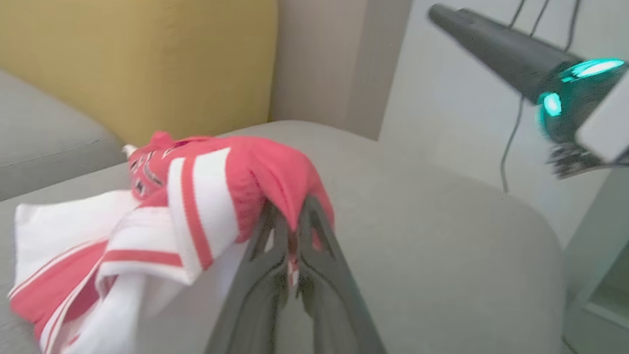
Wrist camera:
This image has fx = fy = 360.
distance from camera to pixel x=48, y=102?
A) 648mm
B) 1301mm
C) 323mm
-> A
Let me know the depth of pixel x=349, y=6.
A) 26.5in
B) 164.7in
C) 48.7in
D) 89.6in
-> A
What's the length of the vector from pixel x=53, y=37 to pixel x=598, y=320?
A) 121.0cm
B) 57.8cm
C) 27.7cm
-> A
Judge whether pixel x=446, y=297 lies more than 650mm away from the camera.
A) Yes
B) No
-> B
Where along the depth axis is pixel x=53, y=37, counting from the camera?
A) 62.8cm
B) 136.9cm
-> A
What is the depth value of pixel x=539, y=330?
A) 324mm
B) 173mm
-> A
